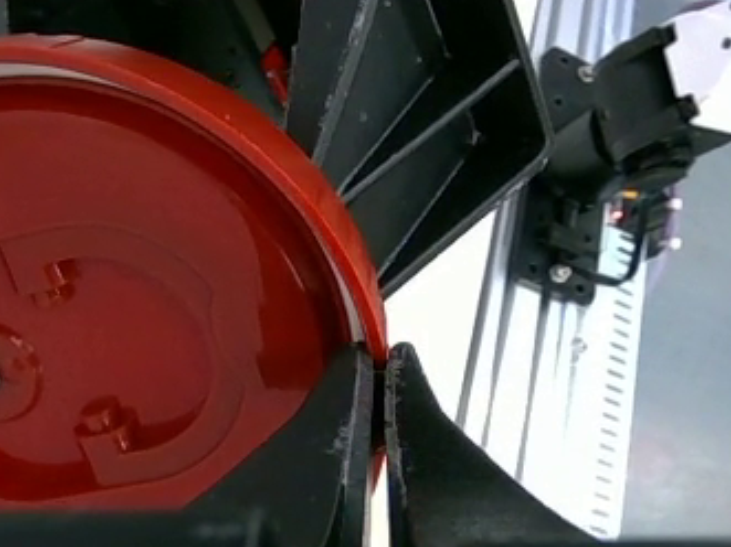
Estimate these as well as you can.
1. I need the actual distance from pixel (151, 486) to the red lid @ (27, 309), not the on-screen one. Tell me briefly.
Around 1.6 inches.
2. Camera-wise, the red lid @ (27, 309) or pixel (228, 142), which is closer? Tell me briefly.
Pixel (228, 142) sits closer.
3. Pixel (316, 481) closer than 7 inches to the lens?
Yep
